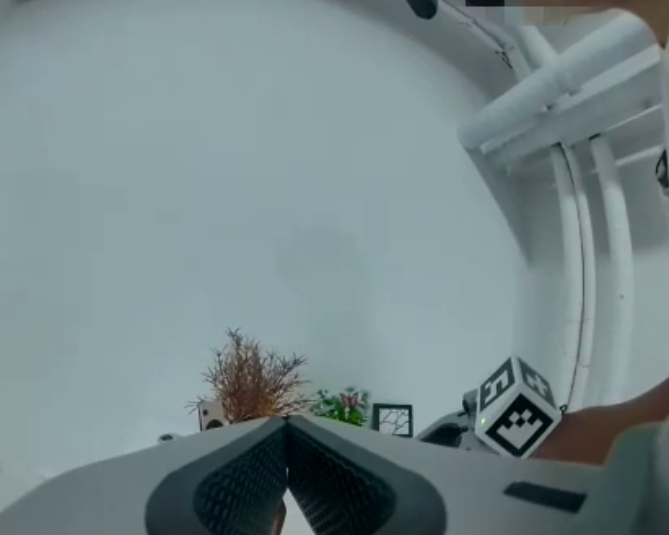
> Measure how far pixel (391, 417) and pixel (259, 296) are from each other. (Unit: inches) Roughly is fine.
Approx. 22 in
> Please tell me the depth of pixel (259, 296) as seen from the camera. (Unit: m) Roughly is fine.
Approx. 0.61 m
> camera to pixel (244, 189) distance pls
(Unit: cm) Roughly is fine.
Approx. 65 cm
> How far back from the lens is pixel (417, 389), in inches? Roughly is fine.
Approx. 31 in
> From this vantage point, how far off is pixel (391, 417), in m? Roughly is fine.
Approx. 0.71 m
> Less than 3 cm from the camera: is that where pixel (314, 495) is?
Nope
